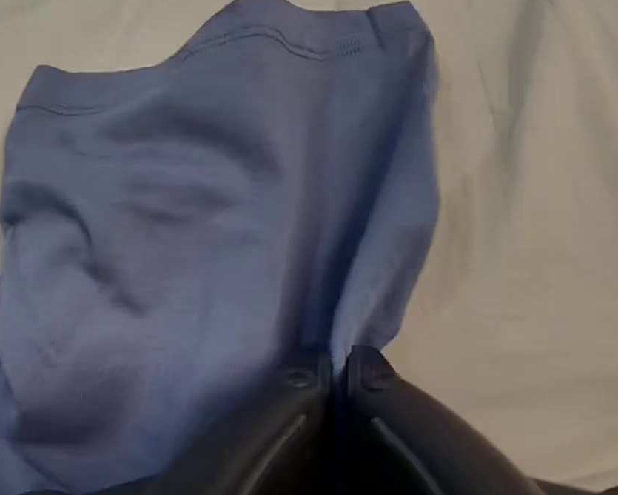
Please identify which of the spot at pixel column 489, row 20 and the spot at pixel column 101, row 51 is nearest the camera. The spot at pixel column 101, row 51.
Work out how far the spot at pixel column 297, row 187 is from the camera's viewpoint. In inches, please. 4.5 in.
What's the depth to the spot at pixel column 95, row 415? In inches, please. 3.7 in.
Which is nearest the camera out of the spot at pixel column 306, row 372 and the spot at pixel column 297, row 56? The spot at pixel column 306, row 372.
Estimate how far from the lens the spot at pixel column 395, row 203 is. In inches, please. 4.5 in.
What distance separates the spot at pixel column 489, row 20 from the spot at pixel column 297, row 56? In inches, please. 3.9 in.
